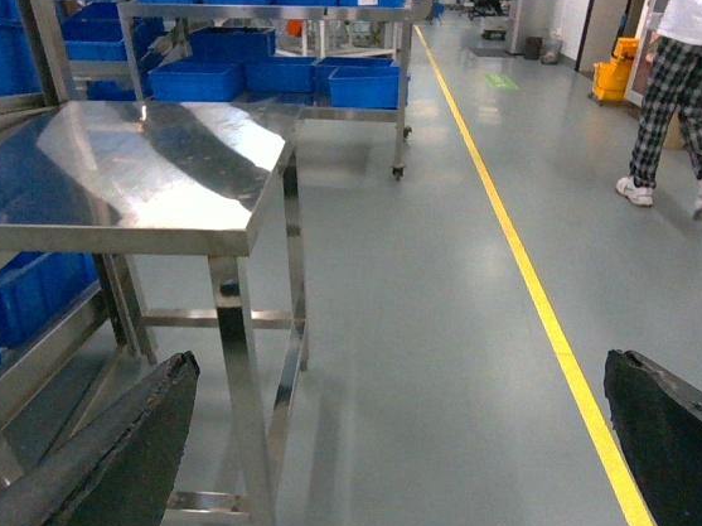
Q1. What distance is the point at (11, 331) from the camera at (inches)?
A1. 45.5 inches

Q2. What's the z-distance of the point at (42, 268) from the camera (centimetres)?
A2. 125.0 centimetres

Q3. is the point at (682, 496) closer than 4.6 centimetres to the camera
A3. no

